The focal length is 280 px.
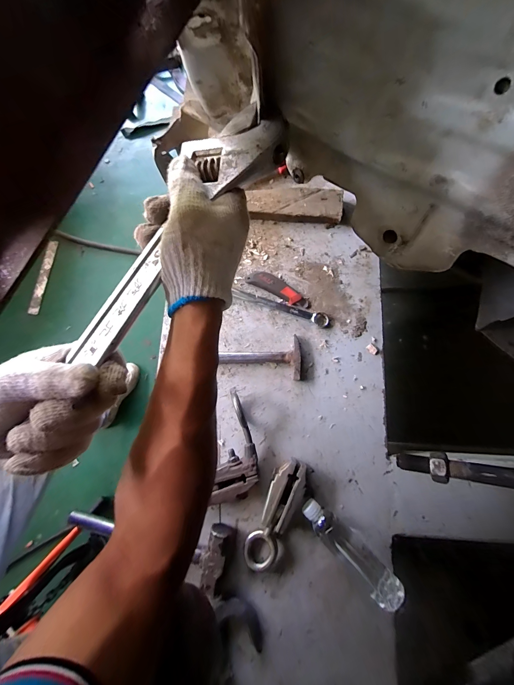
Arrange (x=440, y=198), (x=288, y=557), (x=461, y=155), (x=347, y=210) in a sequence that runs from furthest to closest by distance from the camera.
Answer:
(x=347, y=210)
(x=288, y=557)
(x=440, y=198)
(x=461, y=155)

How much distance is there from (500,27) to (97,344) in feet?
1.067

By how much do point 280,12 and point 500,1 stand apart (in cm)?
13.0

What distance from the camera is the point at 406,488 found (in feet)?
1.855

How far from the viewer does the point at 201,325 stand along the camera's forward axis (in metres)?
0.222

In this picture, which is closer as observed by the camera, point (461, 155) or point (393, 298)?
point (461, 155)

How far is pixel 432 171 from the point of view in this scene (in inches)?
8.54

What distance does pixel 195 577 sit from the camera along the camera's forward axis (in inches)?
19.60

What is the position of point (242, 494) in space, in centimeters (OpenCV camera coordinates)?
(-2.8, 28.4, 51.9)

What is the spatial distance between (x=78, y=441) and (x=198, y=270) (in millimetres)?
165

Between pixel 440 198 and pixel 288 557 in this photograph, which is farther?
pixel 288 557

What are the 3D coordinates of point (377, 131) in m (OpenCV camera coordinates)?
(0.097, -0.170, 0.223)

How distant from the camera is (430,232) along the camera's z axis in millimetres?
241

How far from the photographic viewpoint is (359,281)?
64.1 cm

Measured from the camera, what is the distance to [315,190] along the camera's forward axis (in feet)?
2.135

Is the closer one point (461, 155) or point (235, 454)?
point (461, 155)

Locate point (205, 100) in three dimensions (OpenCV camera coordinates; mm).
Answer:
(-56, -265, 303)

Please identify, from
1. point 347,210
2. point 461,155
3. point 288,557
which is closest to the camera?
point 461,155

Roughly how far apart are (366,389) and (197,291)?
1.610 feet

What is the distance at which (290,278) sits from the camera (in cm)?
64.7

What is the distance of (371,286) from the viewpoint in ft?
2.097

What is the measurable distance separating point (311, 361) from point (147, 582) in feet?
1.542

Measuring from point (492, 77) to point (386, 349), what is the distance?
3.669ft
